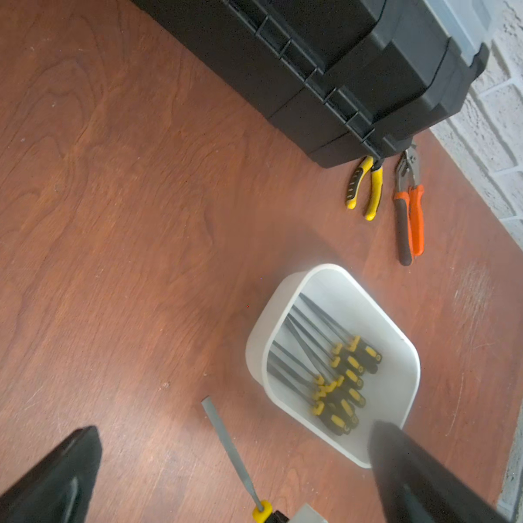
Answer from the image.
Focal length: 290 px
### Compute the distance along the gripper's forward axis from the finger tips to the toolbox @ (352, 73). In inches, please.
9.7 inches.

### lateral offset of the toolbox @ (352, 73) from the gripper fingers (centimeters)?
Right by 10.4 centimeters.

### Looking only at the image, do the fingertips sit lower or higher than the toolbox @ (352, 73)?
Lower.

